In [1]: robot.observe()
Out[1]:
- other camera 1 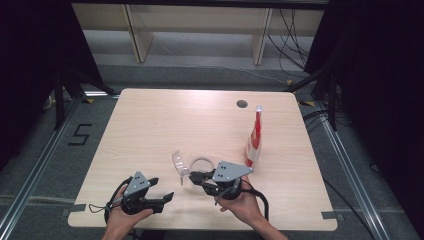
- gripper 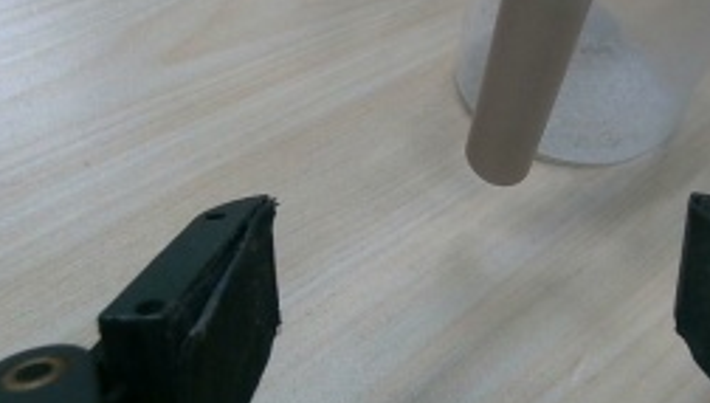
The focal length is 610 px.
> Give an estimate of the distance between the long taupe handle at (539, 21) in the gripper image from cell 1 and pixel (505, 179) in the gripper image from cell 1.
About 48 millimetres
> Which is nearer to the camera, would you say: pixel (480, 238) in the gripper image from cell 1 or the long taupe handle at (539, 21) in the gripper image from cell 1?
The long taupe handle at (539, 21) in the gripper image from cell 1
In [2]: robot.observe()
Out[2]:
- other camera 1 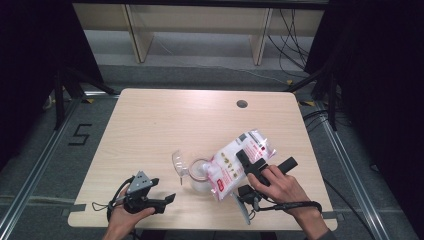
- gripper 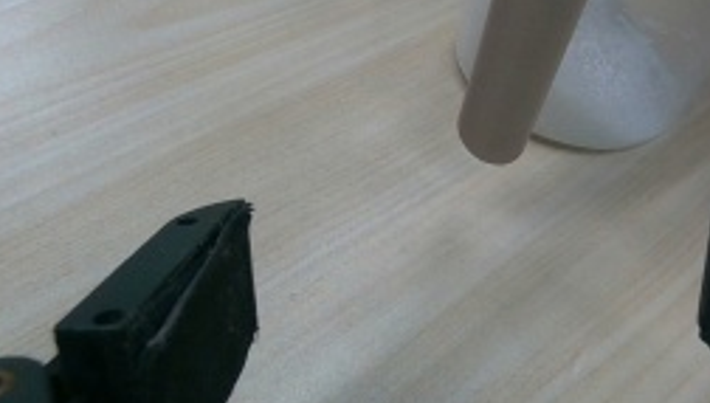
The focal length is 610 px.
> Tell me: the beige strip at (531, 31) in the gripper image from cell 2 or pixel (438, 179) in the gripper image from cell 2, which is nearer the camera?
The beige strip at (531, 31) in the gripper image from cell 2
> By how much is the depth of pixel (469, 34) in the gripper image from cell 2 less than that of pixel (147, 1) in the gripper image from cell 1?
53 millimetres
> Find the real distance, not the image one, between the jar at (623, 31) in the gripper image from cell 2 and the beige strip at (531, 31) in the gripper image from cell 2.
About 45 millimetres
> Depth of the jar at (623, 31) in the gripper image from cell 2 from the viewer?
About 144 millimetres
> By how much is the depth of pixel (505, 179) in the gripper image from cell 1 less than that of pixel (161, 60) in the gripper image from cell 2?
40 millimetres
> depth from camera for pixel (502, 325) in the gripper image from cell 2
About 147 millimetres
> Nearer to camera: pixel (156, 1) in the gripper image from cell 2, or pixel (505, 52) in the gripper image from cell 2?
Pixel (505, 52) in the gripper image from cell 2
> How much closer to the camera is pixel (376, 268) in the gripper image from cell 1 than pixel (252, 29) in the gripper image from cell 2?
37 millimetres
